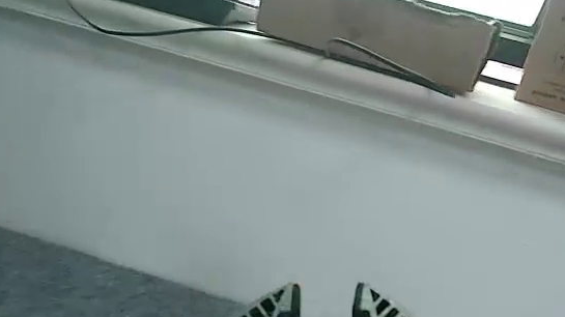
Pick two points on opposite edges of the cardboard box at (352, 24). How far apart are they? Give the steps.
True span ≈ 17.1 cm
Opposite edges: (261, 1), (486, 59)
Span in the image = √((486 − 261)² + (59 − 1)²) = 232 px
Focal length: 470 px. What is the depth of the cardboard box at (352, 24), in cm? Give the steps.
Depth = focal length × true span / span in the image = 470 × 17.1 / 232 = 34.6 cm
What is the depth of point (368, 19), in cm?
34.4
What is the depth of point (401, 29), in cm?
34.1
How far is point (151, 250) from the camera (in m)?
0.52
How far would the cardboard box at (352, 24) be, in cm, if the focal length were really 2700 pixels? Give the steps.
Depth = focal length × true span / span in the image = 2700 × 17.1 / 232 = 199.0 cm
